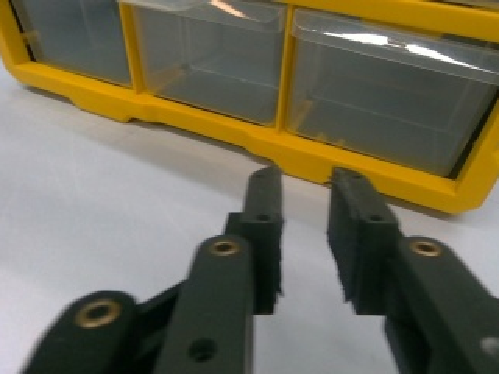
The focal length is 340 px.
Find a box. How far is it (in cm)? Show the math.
Position in the image: (396, 89)
Opposite edges: (293, 75), (487, 114)
Size in pixels = sqrt((487 - 293)^2 + (114 - 75)^2) = 198 px
Physical size ≈ 11.1 cm
Distance from the camera = focal length * physical size / size in pixels = 340 * 11.1 / 198 = 19.1 cm
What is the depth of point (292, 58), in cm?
20.4
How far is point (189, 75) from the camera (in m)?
0.24
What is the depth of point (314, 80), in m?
0.21
